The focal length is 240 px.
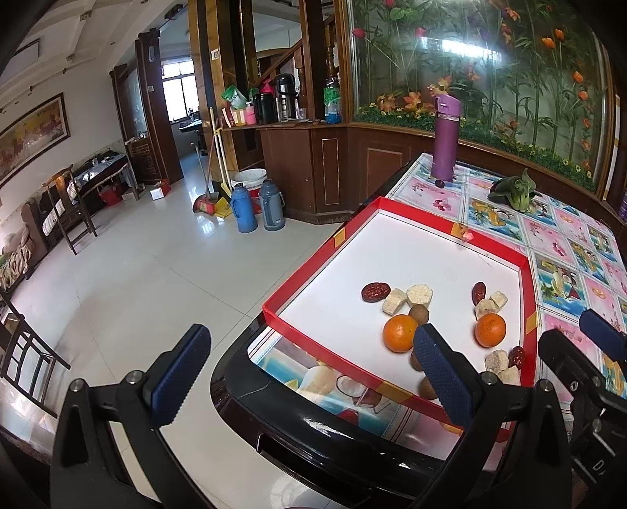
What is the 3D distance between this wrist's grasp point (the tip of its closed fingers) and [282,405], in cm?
9.6

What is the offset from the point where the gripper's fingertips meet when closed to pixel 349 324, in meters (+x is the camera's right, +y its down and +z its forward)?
(0.037, 0.029, 0.093)

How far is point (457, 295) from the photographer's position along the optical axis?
0.788ft

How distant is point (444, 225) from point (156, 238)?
7.333ft

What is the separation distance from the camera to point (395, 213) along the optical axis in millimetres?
359

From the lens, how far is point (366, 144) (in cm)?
135.7

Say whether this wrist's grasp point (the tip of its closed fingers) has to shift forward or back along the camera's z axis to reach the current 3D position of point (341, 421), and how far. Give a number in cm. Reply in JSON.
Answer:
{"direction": "forward", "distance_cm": 2.7}

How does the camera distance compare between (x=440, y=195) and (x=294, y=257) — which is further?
(x=294, y=257)

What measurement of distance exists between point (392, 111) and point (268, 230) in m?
1.203

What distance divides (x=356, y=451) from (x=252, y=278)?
133.0 cm

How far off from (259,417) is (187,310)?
4.146 ft

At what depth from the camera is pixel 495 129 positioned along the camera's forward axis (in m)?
0.925

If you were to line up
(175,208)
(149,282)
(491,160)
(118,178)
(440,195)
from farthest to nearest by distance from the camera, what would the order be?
(118,178) → (175,208) → (149,282) → (491,160) → (440,195)

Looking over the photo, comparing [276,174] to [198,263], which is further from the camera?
[276,174]

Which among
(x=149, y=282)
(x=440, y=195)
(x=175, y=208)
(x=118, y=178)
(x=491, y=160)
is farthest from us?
(x=118, y=178)

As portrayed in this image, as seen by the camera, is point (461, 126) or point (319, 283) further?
point (461, 126)

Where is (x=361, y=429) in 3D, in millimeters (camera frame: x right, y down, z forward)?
(39, 134, 151)

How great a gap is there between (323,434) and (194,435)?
0.944 m

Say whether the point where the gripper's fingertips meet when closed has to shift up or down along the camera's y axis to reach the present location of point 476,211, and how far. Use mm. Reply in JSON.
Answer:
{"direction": "up", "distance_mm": 130}

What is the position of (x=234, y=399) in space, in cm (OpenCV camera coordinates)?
(-6.7, 12.5, 17.9)

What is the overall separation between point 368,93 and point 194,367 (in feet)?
5.319

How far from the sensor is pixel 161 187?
102.69 inches

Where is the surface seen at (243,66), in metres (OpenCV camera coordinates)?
(-0.580, -1.647, 1.525)

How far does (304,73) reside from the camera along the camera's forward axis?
1.231m

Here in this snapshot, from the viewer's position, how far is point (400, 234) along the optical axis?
332 mm

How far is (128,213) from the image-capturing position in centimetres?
241.8

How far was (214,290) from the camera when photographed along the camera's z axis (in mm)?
1342
